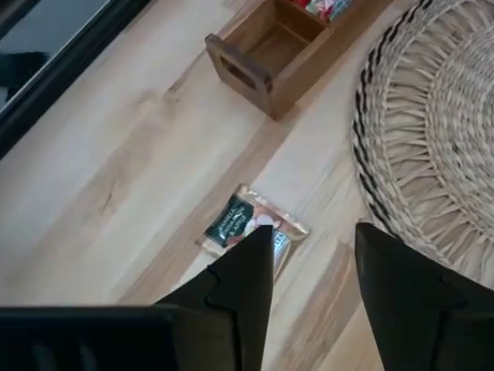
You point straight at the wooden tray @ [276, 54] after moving 2 centimetres left and 6 centimetres up.
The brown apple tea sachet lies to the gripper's left.
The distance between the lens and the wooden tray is 34 centimetres.
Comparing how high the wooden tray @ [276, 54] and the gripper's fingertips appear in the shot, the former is higher.
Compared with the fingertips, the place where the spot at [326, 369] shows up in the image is lower.
